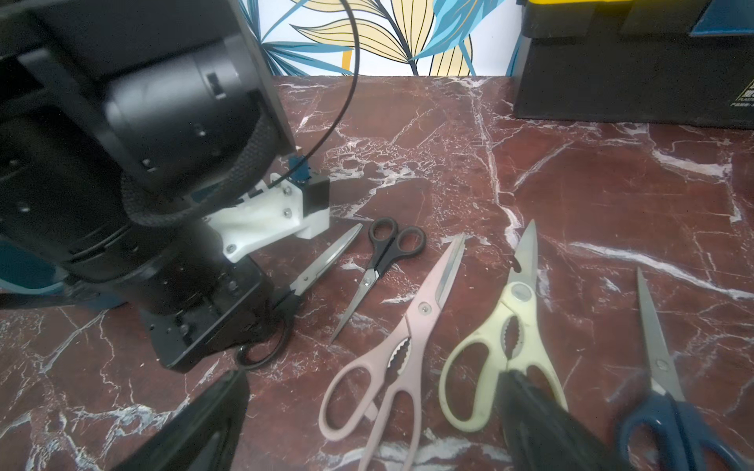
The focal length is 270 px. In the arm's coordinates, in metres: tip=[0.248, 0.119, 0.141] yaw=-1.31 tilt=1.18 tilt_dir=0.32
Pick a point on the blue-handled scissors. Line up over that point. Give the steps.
Blue-handled scissors: pixel (674, 419)
Going straight down, the gripper lands at: (395, 431)
Gap right in the picture ≈ 0.177 m
Gap up in the picture ≈ 0.004 m
Picture right, in the arm's axes = (cos(yaw), sin(yaw)) = (cos(-1.31), sin(-1.31)) = (0.258, -0.966)
Picture up, in the arm's axes = (-sin(yaw), cos(yaw)) = (0.966, 0.258)
Move = gap right × picture right + gap up × picture up = 0.177 × (0.258, -0.966) + 0.004 × (0.966, 0.258) = (0.050, -0.170) m
Target = tip + move = (0.248, 0.119) + (0.050, -0.170) = (0.298, -0.051) m
Length of the move = √(0.050² + (-0.170)²) = 0.177 m
Already lined up (within 0.02 m)? 0.177 ≥ 0.02, so no
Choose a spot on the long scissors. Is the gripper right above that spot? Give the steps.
Long scissors: pixel (388, 252)
Going straight down, the gripper lands at: (395, 431)
Gap right in the picture ≈ 0.001 m
Gap up in the picture ≈ 0.143 m
Picture right, in the arm's axes = (cos(yaw), sin(yaw)) = (cos(-1.31), sin(-1.31)) = (0.258, -0.966)
Picture up, in the arm's axes = (-sin(yaw), cos(yaw)) = (0.966, 0.258)
Move = gap right × picture right + gap up × picture up = 0.001 × (0.258, -0.966) + 0.143 × (0.966, 0.258) = (0.138, 0.036) m
Target = tip + move = (0.248, 0.119) + (0.138, 0.036) = (0.386, 0.155) m
Length of the move = √(0.138² + 0.036²) = 0.143 m
Lined up (within 0.02 m)? 0.143 ≥ 0.02, so no
